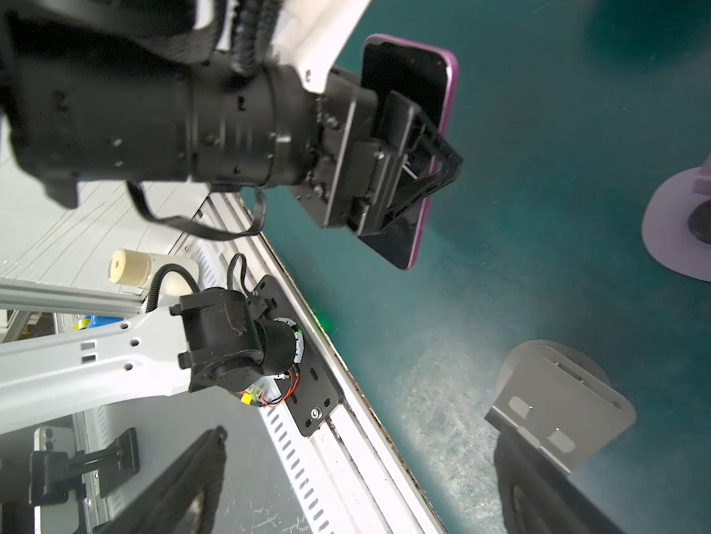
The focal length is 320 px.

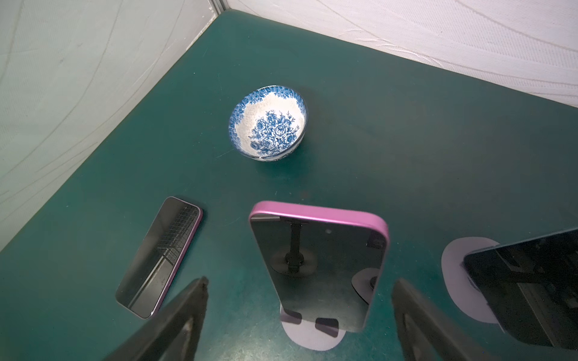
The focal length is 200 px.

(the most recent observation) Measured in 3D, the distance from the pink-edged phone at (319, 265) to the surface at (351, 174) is 20.2 cm.
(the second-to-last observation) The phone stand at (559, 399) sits 19.6 cm from the camera.
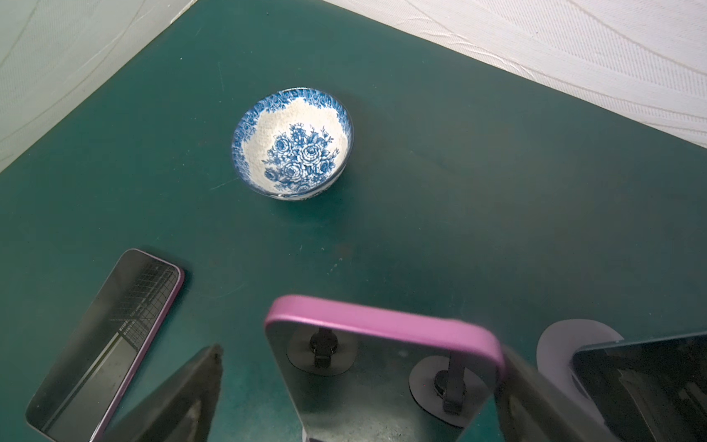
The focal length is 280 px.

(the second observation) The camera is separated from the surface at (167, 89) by 43.8 cm.
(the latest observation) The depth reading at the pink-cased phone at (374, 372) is 9.2 cm.
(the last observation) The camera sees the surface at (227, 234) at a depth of 29.9 cm.
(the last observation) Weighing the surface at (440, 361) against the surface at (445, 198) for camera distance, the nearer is the surface at (440, 361).
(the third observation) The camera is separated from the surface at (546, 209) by 28.6 cm.
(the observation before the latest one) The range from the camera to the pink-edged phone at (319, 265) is 11.8 cm.
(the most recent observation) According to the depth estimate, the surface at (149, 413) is 6.7 cm from the camera.
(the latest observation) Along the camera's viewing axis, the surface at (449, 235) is 28.3 cm out.
